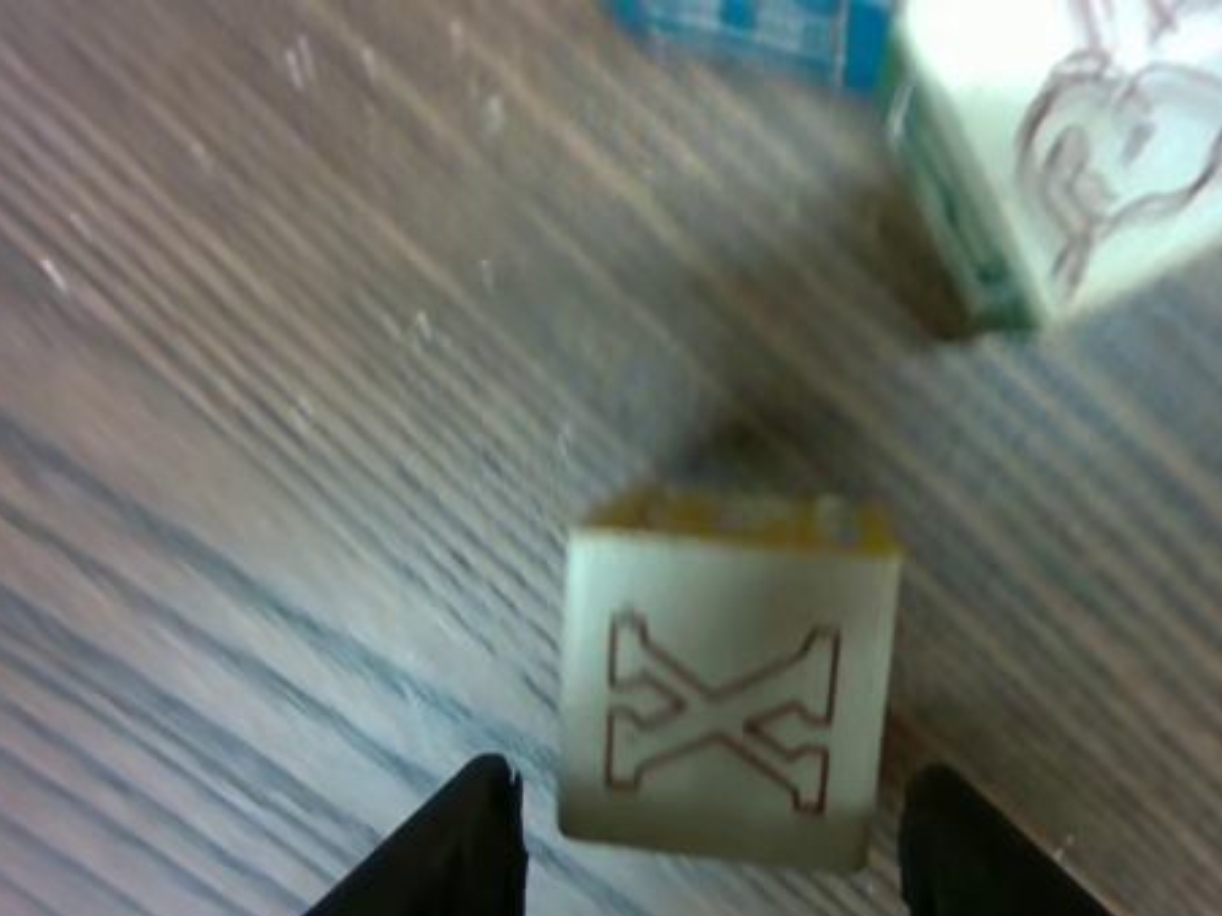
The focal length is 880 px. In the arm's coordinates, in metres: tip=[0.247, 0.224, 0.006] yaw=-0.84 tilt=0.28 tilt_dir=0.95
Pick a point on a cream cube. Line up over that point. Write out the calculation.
Cream cube: pixel (732, 592)
Spot straight below the gripper: (732, 806)
Error right in the image ≈ 0.000 m
Error up in the image ≈ 0.027 m
Image right, in the arm's axes = (cos(yaw), sin(yaw)) = (cos(-0.84), sin(-0.84)) = (0.667, -0.745)
Image up, in the arm's axes = (-sin(yaw), cos(yaw)) = (0.745, 0.667)
Move = error right · image right + error up · image up = 0.000 · (0.667, -0.745) + 0.027 · (0.745, 0.667) = (0.020, 0.018) m
Goal = tip + move = (0.247, 0.224) + (0.020, 0.018) = (0.267, 0.242) m
Distance to move = √(0.020² + 0.018²) = 0.027 m
Lined up to begin with (within 0.02 m)? 0.027 ≥ 0.02, so no
